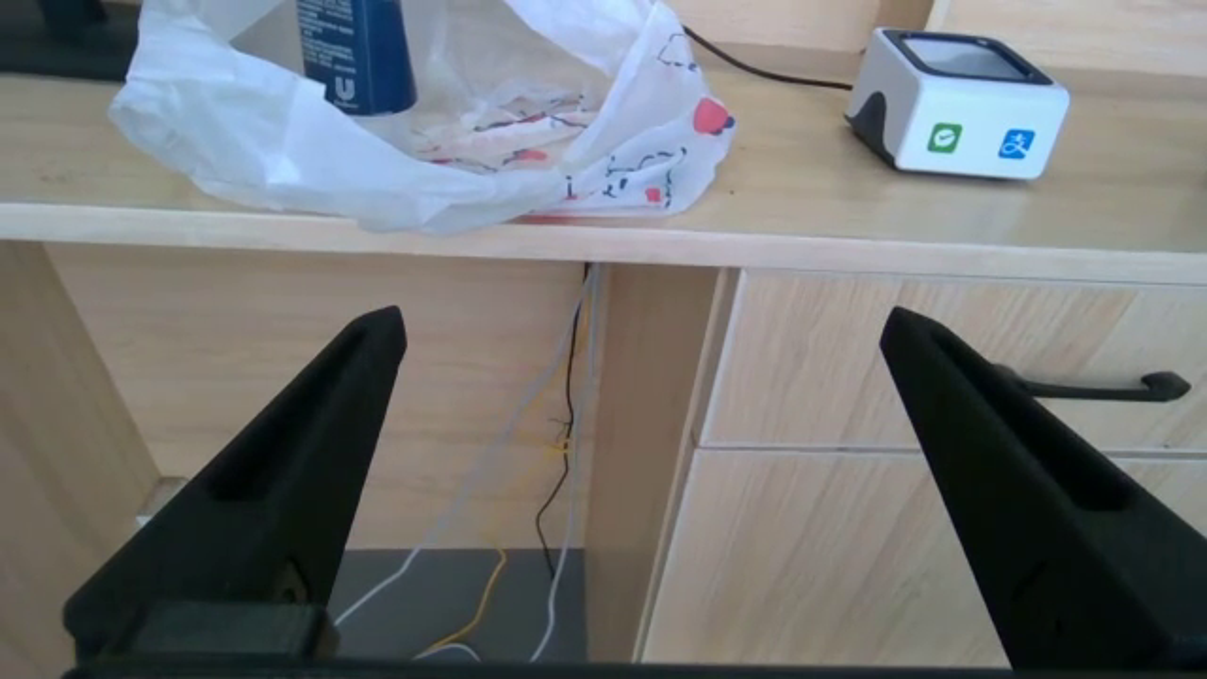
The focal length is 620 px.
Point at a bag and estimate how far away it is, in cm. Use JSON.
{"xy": [472, 132], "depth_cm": 38.9}
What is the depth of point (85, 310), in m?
0.865
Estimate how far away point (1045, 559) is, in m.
0.080
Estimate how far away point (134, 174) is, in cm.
32.1
